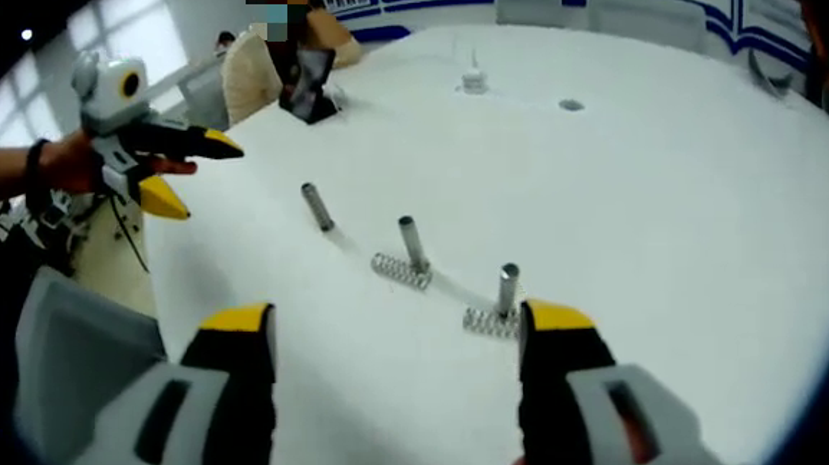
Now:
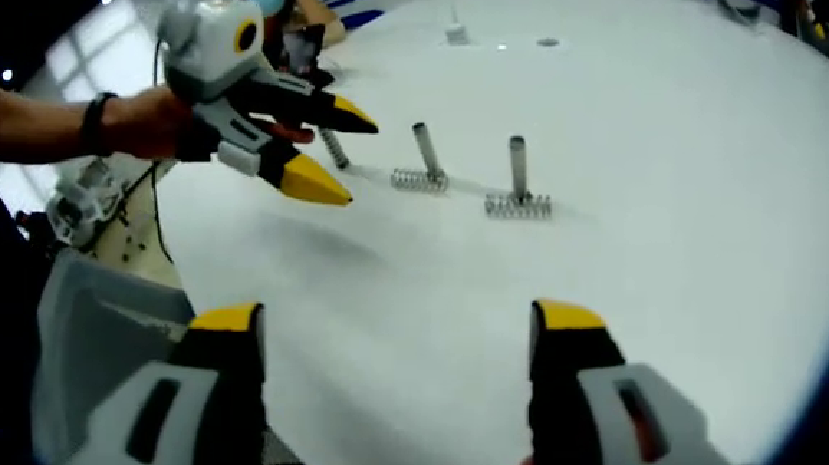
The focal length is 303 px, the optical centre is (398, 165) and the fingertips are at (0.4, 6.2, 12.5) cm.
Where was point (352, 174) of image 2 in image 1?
[333, 241]
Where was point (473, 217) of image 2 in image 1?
[451, 325]
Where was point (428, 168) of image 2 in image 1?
[412, 261]
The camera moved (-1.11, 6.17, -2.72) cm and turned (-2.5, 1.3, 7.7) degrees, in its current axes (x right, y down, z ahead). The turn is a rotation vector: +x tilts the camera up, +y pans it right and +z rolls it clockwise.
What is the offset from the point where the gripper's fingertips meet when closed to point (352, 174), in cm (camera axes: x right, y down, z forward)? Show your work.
Match in image 1: (333, 241)
Lens distortion: small
With the camera's turn undone = (333, 241) rotated by (2.5, -1.3, -7.7) degrees = (336, 236)
Shift in y = 236 - 174 = 62 px
Pixels from centre = 236 - 165 = 71 px
Depth = (focal length · move down - pixels from centre · move ahead) / shift = (303 · 6.17 - 71 · (-2.72)) / 62 = (1869.51 - (-193.12)) / 62 = 2062.63 / 62 = 33.3 cm
Right of the camera = (x - centre x) · depth / focal length = (352 - 398) · 33.3 / 303 = -5.1 cm
Down from the camera = (y - centre y) · depth / focal length = (174 - 165) · 33.3 / 303 = 1.0 cm
From the fingertips = (right, down, depth) - fingertips = (-5.1, 1.0, 33.3) - (0.4, 6.2, 12.5) = (-5.5, -5.2, 20.8) cm
If I closed now, would that point be between the fingertips? no
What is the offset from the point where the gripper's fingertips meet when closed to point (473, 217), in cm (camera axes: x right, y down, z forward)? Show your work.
Match in image 1: (451, 325)
Lens distortion: too large to triangulate
Depth ≈ 22.7 cm
Right of the camera ≈ 5.8 cm
Down from the camera ≈ 4.1 cm
From the fingertips = (right, down, depth) - fingertips = (5.8, 4.1, 22.7) - (0.4, 6.2, 12.5) = (5.4, -2.1, 10.2) cm
If I closed now, would that point be between the fingertips? no
